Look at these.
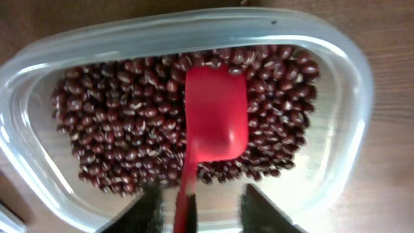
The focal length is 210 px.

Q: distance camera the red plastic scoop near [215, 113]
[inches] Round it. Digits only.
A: 4
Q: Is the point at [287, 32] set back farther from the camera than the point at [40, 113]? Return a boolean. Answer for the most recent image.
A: False
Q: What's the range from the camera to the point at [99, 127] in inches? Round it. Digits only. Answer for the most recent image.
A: 5
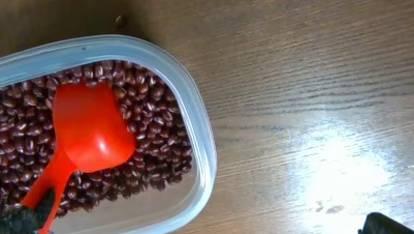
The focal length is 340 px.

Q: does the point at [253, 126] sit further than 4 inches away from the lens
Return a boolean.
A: True
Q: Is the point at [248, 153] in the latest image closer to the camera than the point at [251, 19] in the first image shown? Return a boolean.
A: False
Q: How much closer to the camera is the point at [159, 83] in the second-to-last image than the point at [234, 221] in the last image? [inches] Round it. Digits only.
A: 7
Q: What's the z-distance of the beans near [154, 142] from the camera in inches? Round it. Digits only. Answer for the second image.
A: 8
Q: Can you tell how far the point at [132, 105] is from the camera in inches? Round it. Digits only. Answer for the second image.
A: 8
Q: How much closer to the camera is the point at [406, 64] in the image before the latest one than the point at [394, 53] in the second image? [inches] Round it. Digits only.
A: 3
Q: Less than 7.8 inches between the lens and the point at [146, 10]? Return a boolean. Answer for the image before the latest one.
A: True
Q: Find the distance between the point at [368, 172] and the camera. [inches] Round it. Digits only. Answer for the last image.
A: 11
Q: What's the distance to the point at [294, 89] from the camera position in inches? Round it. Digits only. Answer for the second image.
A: 10
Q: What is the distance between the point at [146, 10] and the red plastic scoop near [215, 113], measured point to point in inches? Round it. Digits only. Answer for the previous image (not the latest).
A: 3
